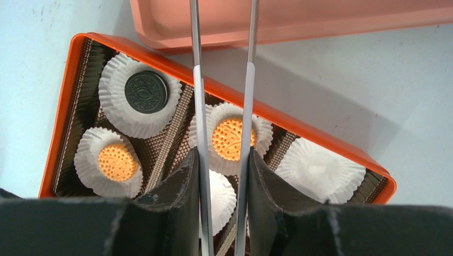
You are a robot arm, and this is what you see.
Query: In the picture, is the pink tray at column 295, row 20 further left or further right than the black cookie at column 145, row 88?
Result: Right.
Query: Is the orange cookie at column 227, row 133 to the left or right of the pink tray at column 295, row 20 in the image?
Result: Left.
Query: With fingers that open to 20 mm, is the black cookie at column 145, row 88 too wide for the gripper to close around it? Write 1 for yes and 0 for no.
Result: 1
